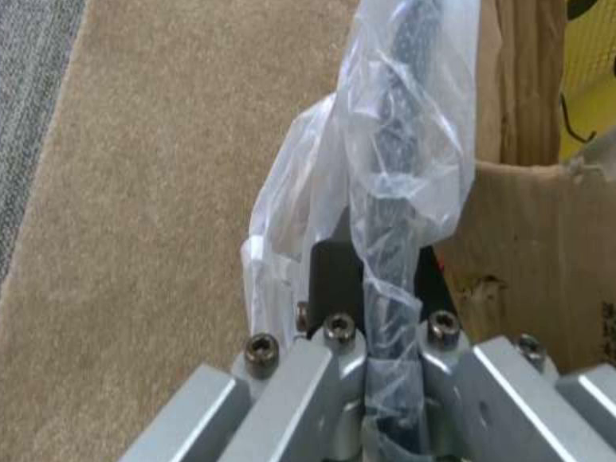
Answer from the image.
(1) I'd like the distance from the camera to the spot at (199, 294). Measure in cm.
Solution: 35 centimeters
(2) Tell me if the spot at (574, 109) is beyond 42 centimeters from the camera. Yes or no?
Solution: no
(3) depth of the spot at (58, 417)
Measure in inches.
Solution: 12 inches
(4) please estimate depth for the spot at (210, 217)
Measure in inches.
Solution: 15 inches
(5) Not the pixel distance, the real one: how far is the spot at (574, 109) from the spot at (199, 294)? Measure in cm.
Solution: 30 centimeters
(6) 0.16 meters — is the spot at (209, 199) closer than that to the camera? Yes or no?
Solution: no
